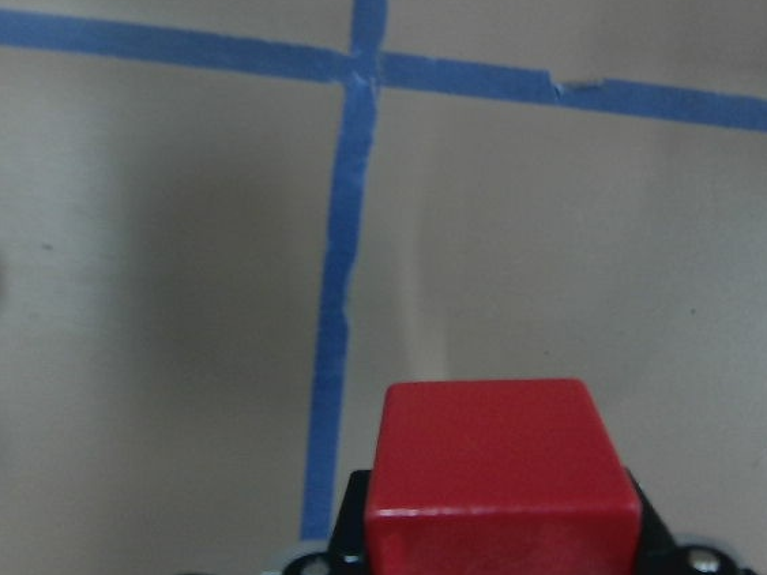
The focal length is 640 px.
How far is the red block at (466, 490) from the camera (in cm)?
12.3
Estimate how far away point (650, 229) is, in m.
0.209
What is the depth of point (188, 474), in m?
0.223
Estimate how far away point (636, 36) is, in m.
0.190
